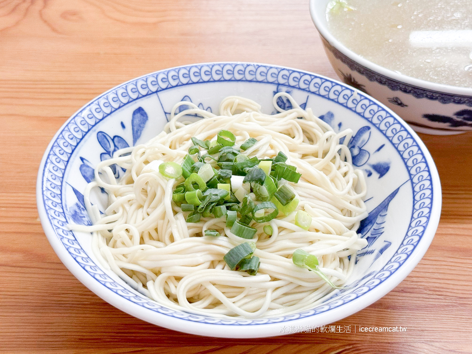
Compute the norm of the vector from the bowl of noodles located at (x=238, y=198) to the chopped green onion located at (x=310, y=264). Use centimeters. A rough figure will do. Around 5 cm.
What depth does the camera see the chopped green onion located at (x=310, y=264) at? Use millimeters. Around 261 mm.
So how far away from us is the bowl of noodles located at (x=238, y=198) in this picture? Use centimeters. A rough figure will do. 28 cm.
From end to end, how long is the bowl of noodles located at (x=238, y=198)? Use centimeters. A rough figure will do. Approximately 20 cm.
